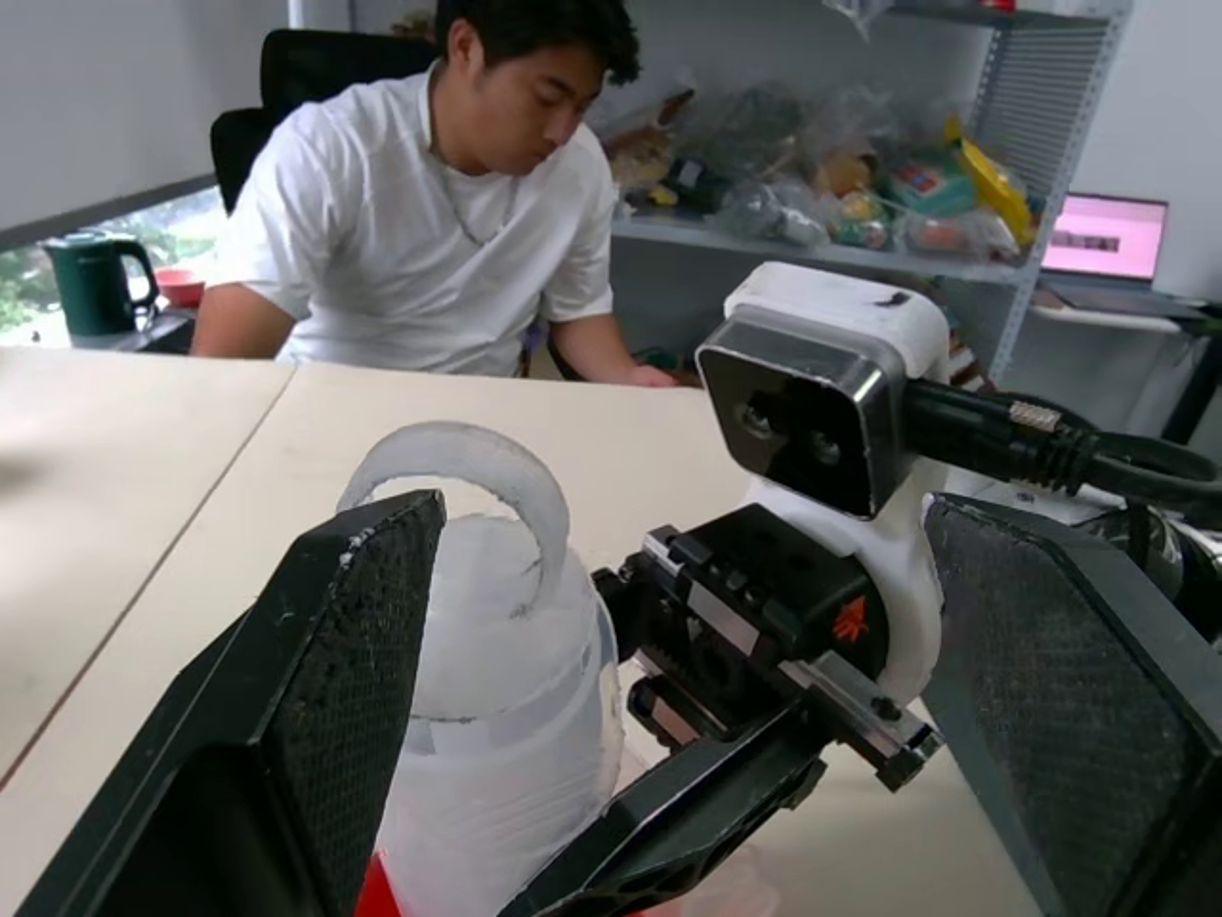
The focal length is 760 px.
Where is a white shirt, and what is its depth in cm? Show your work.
Pixel: (346, 234)
Opposite edges: (236, 210), (609, 235)
Size in the image = √((609 - 236)² + (235 - 210)²) = 374 px
Actual size ≈ 44.9 cm
Distance = focal length × actual size / size in the image = 760 × 44.9 / 374 = 91.2 cm
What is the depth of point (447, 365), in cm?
98.4
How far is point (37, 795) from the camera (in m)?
0.270
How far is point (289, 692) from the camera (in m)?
0.060
